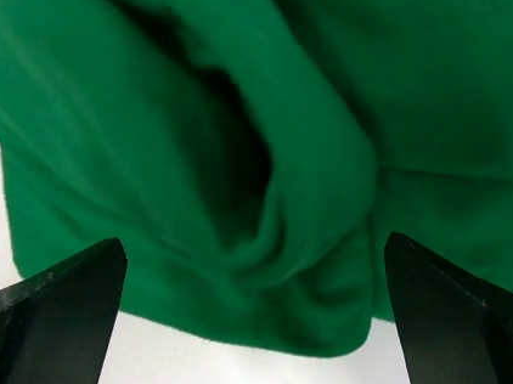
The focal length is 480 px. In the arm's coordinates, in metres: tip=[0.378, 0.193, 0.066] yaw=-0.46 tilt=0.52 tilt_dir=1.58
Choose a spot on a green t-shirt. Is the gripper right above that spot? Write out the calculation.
Green t-shirt: pixel (500, 77)
Where the gripper would land: (283, 195)
Gap right in the picture ≈ 0.069 m
Gap up in the picture ≈ 0.048 m
Picture right, in the arm's axes = (cos(yaw), sin(yaw)) = (cos(-0.46), sin(-0.46)) = (0.896, -0.444)
Picture up, in the arm's axes = (-sin(yaw), cos(yaw)) = (0.444, 0.896)
Move = gap right * picture right + gap up * picture up = 0.069 * (0.896, -0.444) + 0.048 * (0.444, 0.896) = (0.083, 0.012) m
Goal = tip + move = (0.378, 0.193) + (0.083, 0.012) = (0.461, 0.205) m
Length of the move = sqrt(0.083^2 + 0.012^2) = 0.084 m
Lined up (within 0.02 m)? 0.084 >= 0.02, so no
